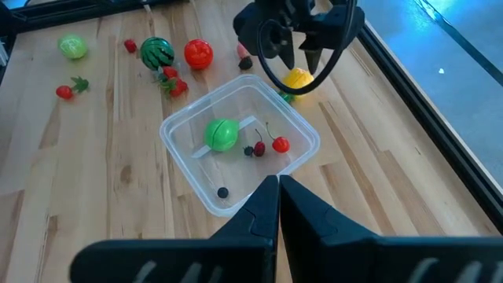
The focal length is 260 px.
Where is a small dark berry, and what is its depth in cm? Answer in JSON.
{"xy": [222, 192], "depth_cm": 36.4}
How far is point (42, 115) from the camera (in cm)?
46.2
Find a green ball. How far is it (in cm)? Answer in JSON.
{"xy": [72, 45], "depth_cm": 50.9}
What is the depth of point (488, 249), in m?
0.03
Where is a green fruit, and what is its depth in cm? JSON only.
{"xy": [222, 129], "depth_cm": 37.5}
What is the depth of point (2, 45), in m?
0.54
